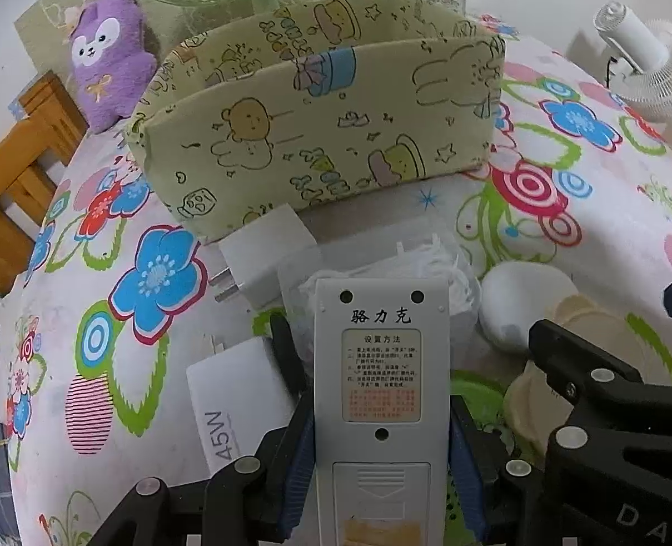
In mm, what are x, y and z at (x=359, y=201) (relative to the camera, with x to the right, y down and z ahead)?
(14, -45, 211)

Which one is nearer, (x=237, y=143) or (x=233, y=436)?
(x=233, y=436)

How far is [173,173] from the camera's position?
15.8cm

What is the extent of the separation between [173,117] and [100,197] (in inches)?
9.38

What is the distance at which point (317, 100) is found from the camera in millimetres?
146

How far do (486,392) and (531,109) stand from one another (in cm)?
25.8

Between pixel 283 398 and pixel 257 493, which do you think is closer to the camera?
pixel 257 493

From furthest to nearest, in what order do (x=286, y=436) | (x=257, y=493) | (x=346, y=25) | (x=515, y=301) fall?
(x=346, y=25), (x=515, y=301), (x=286, y=436), (x=257, y=493)

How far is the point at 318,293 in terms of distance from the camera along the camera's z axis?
0.361 ft

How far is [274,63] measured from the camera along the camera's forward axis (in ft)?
0.818

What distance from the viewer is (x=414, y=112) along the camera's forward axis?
16.2 centimetres

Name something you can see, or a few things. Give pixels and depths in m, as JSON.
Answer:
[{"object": "white remote control", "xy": [382, 425], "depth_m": 0.097}, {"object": "white plug adapter", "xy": [269, 251], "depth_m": 0.172}, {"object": "yellow-green fabric storage box", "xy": [319, 113], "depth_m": 0.152}, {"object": "flowered tablecloth", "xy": [626, 190], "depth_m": 0.186}]

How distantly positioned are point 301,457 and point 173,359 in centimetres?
12.8

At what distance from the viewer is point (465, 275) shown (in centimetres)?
14.9

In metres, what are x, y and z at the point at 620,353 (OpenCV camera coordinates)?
(0.129, 0.034, 0.112)

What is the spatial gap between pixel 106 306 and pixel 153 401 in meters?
0.092

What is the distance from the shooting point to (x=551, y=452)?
2.02 inches

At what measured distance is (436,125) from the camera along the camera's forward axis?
0.562ft
